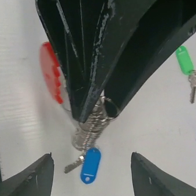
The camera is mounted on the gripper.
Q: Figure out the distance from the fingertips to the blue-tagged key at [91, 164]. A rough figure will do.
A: Approximately 15 cm.
